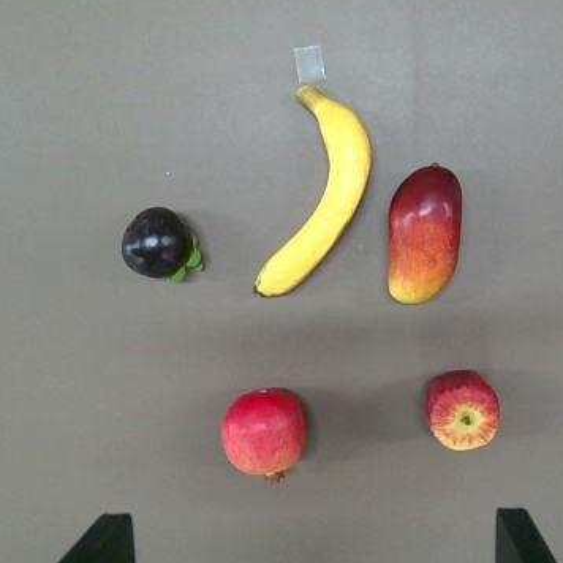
> In the wrist camera image, what side-to-side and up-down translation aligns the tool tip with the long yellow banana @ [347, 143]?
1) 0.001m to the right, then 0.159m down
2) 0.001m to the right, then 0.159m up
2)
> Is the target, the small red-and-yellow apple @ [464, 405], left or right of where the fingers are?
1) left
2) right
2)
> Along the approach direction, how far must the gripper still advance to reach the long yellow banana @ [347, 143]?
1) 0.185m
2) 0.378m
2)
> How far does the arm still need to advance before the fingertips are even with the small red-and-yellow apple @ [464, 405]?
1) 1.754m
2) 0.364m
3) 0.166m
4) 0.799m
2)
